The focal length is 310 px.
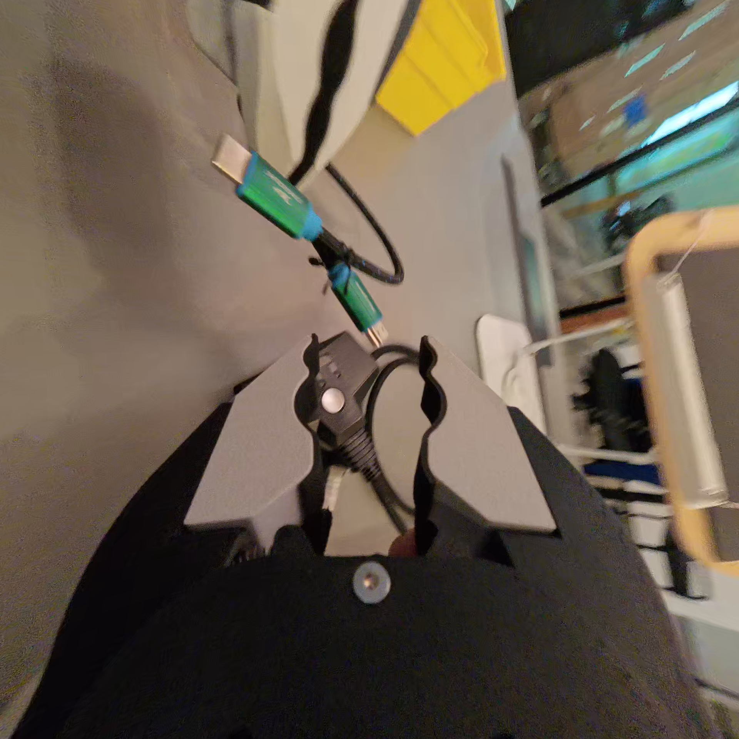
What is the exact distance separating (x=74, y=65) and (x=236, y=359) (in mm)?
165

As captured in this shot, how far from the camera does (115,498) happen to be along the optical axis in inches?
5.51

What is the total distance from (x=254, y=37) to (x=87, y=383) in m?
0.149

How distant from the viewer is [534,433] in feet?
0.274

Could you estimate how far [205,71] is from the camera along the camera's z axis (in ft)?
0.666

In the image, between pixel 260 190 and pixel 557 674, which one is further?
pixel 260 190

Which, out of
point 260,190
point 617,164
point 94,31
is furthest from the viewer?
point 617,164

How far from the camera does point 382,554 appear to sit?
0.240m

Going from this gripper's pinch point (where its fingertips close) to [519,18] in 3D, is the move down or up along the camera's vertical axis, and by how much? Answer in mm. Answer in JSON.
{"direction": "up", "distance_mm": 1111}

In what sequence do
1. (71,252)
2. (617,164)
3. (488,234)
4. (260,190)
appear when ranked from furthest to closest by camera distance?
(617,164), (488,234), (71,252), (260,190)

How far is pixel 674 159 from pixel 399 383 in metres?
6.413

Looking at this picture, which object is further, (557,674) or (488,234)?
(488,234)

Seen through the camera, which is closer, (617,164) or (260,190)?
(260,190)

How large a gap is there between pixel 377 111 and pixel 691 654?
249.26 inches

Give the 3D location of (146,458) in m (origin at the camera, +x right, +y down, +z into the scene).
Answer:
(-0.108, 0.043, 0.150)

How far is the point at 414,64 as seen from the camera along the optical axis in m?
0.285

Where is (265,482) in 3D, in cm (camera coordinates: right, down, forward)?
(-2.3, 2.5, 6.9)

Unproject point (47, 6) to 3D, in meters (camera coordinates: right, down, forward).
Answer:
(-0.158, -0.178, 0.152)

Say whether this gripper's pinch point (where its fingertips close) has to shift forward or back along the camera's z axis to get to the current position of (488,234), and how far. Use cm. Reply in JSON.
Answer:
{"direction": "forward", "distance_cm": 32.1}

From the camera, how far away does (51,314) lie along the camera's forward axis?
0.135 metres

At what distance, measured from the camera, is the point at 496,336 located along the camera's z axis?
0.429m

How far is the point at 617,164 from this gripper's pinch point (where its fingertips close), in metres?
1.964

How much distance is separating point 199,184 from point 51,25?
0.086m

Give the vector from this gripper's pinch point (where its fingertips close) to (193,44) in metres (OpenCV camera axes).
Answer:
(-0.114, -0.195, 0.048)

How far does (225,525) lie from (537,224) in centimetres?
78.3

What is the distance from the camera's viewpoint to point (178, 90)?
0.189m

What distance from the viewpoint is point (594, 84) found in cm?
286.9
